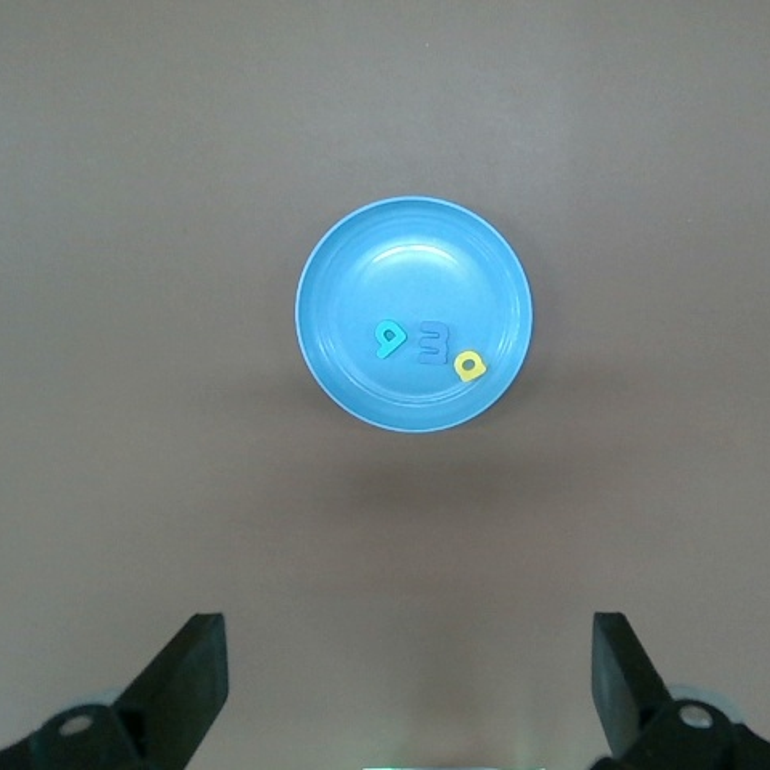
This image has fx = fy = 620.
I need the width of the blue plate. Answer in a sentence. My estimate is 19.7 cm.
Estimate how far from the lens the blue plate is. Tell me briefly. 53.4 cm from the camera.
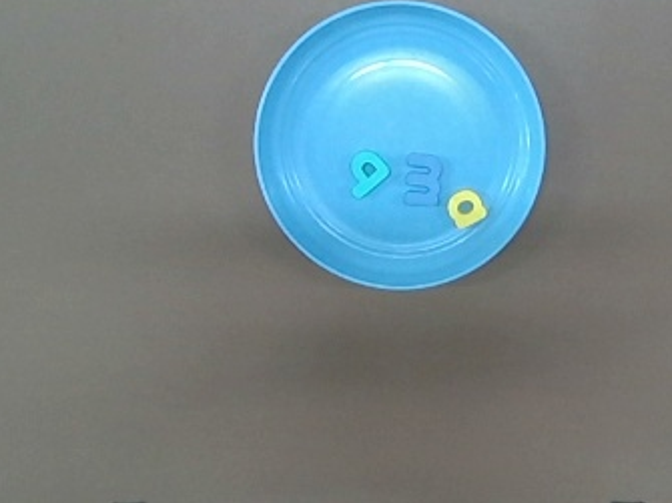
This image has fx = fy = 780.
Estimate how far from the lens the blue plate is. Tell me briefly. 54.5 cm from the camera.
